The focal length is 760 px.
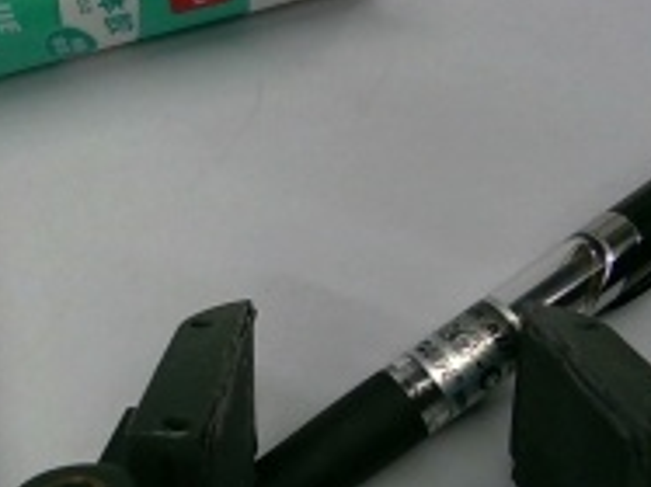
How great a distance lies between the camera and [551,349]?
8.1 cm

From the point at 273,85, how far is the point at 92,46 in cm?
3.2

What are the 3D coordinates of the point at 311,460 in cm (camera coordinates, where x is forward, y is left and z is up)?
(10.4, 0.2, -3.1)

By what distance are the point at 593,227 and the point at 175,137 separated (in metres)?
0.072

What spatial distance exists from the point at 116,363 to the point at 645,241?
0.280 feet

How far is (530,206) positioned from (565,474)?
2.42 inches

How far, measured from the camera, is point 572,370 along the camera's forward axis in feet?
0.250

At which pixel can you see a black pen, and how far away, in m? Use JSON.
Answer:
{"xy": [610, 234], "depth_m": 0.118}

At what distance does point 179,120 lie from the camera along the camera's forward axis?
0.448 ft

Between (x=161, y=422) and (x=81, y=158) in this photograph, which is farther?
(x=81, y=158)

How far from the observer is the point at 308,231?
5.03 inches

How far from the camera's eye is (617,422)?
0.067 metres

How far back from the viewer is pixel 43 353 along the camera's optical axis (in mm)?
119

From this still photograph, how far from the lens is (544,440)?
0.082 metres

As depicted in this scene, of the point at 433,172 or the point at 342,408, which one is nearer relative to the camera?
the point at 342,408

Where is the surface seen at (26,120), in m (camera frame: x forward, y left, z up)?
(0.136, 0.053, 0.022)

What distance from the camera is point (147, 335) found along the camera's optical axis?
120 mm

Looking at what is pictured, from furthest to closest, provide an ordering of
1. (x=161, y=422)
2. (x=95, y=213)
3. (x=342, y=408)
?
(x=95, y=213)
(x=342, y=408)
(x=161, y=422)
